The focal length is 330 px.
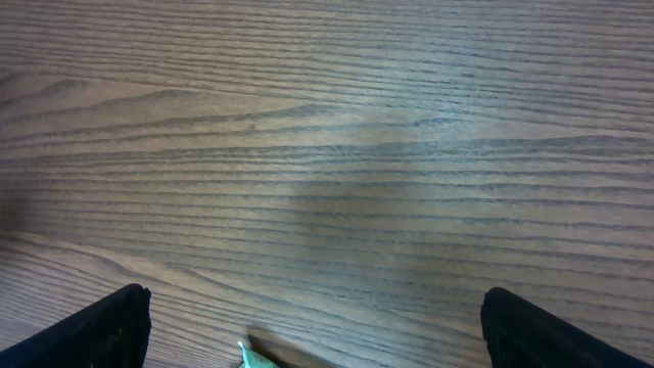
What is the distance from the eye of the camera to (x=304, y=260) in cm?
21.2

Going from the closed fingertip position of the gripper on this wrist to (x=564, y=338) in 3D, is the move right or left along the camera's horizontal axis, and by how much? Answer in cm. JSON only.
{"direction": "right", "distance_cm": 4.8}

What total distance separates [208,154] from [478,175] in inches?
6.62

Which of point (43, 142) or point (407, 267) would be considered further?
point (43, 142)

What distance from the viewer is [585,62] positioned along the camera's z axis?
17.6 cm

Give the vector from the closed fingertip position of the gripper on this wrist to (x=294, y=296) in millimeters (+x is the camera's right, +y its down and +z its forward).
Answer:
(-19, 40, 121)

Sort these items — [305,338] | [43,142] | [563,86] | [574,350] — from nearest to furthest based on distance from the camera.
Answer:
1. [574,350]
2. [563,86]
3. [305,338]
4. [43,142]

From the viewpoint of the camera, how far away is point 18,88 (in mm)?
243

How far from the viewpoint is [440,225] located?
0.641 ft

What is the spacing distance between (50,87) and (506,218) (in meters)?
0.320

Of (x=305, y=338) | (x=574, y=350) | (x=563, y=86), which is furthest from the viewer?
(x=305, y=338)

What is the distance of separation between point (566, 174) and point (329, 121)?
0.447ft

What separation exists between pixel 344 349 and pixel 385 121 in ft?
0.479

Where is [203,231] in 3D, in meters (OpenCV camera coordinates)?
(-0.081, 0.033, 0.224)

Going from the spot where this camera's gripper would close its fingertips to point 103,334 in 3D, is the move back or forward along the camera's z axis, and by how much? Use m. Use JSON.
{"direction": "back", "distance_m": 0.024}

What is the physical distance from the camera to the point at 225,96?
0.703ft

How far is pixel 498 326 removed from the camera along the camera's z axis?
0.088 meters

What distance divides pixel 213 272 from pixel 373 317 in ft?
0.362

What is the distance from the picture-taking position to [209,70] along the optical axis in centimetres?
21.5

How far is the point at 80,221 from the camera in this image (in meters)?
0.242

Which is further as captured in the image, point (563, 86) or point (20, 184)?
point (20, 184)

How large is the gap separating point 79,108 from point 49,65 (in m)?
0.039

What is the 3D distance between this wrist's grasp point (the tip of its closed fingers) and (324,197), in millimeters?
115

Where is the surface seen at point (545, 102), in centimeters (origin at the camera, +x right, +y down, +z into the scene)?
(12.1, -4.4, 18.0)

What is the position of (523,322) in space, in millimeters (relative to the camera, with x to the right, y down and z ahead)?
(47, 33, 77)

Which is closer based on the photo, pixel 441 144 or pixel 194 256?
pixel 441 144

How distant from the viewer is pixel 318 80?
7.97 inches
